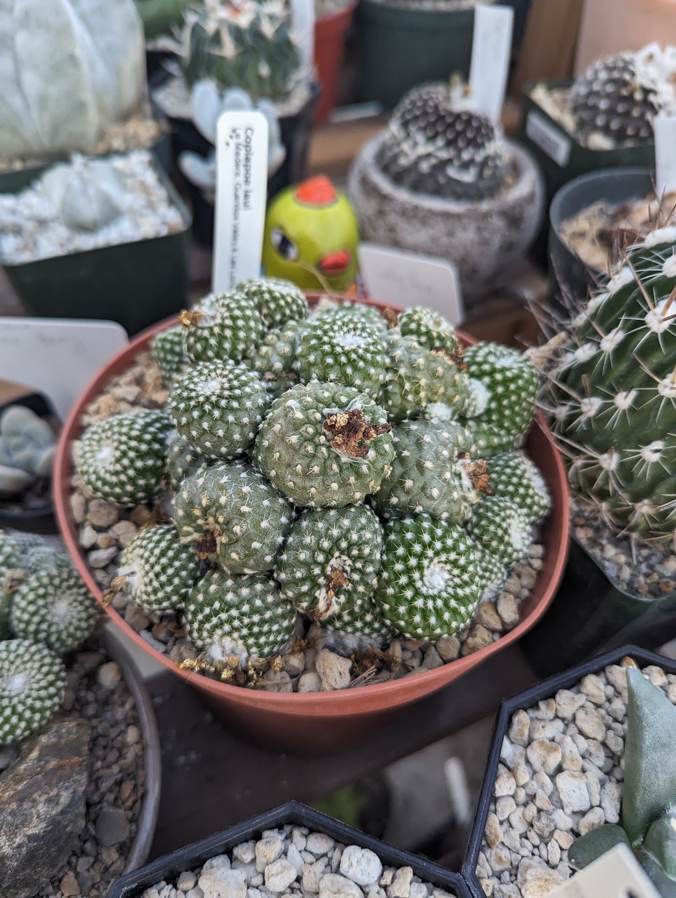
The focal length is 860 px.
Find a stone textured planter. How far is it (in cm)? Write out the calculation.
Position in the image: (450, 219)
Opposite edges: (351, 199), (534, 235)
Apparent size = √((534 − 351)² + (235 − 199)²) = 187 px
Real size ≈ 8.2 cm
Depth = focal length × real size ÷ apparent size = 860 × 8.2 ÷ 187 = 37.7 cm
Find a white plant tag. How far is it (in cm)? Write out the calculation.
Position in the image: (240, 198)
Opposite edges: (231, 289), (245, 111)
Apparent size = √((245 − 231)² + (289 − 111)²) = 179 px
Real size ≈ 6.1 cm
Depth = focal length × real size ÷ apparent size = 860 × 6.1 ÷ 179 = 29.3 cm
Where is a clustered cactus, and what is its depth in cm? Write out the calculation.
Position in the image: (324, 475)
Opposite edges: (91, 489), (529, 461)
Apparent size = √((529 − 91)² + (489 − 461)²) = 439 px
Real size ≈ 11.7 cm
Depth = focal length × real size ÷ apparent size = 860 × 11.7 ÷ 439 = 22.9 cm
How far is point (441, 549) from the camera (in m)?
0.227
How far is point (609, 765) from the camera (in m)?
0.243
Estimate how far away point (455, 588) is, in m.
0.226
